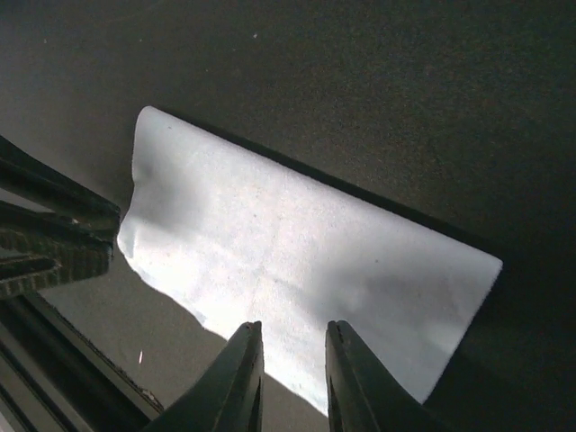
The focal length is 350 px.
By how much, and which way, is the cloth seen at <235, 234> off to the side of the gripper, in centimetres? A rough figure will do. 2 cm left, approximately.
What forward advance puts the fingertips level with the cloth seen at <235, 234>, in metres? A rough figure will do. Roughly 0.04 m ahead of the tips.
